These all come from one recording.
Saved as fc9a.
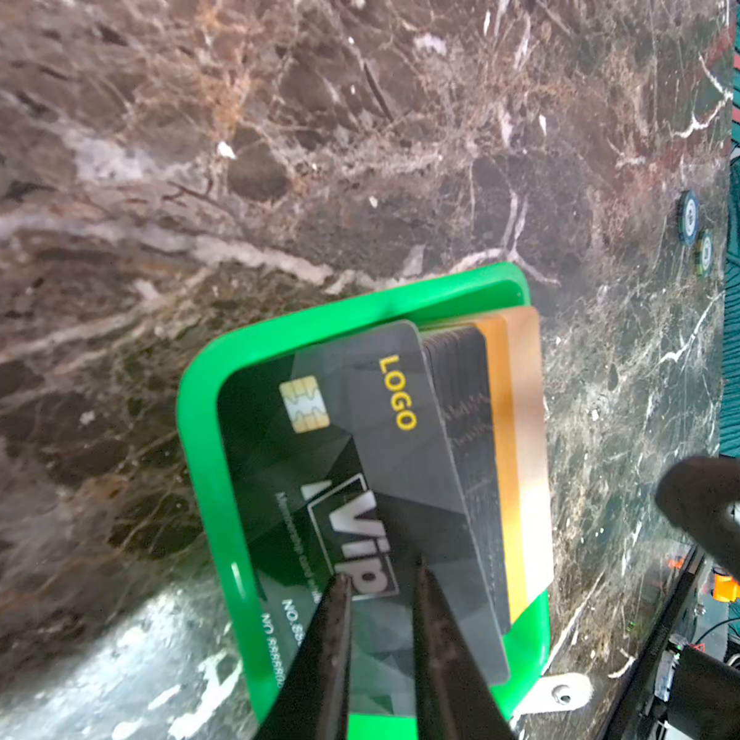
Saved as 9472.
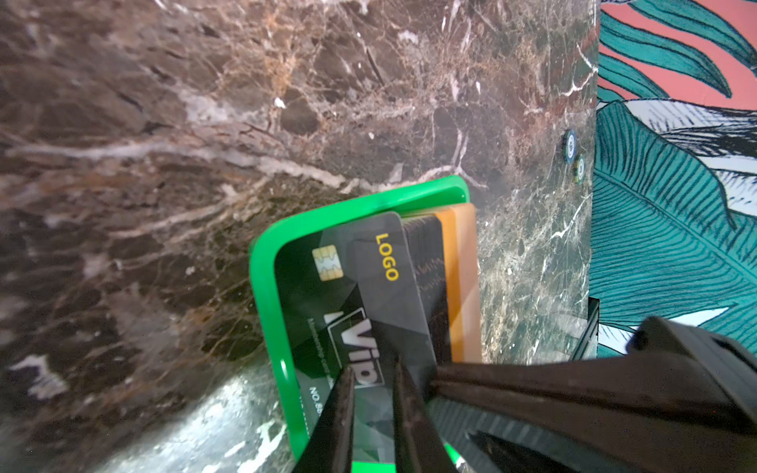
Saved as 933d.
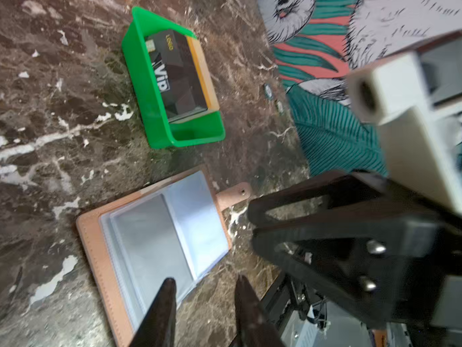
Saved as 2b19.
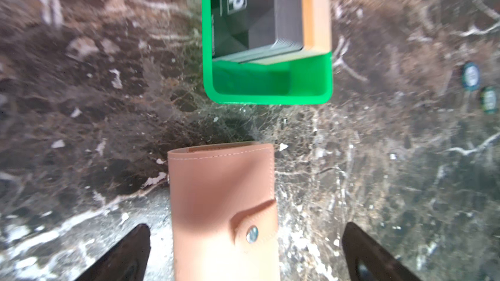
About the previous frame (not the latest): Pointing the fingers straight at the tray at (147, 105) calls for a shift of 5 cm left and 3 cm up.
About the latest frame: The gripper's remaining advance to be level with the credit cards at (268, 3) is 8 cm.
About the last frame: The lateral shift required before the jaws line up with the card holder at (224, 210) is 1 cm left.
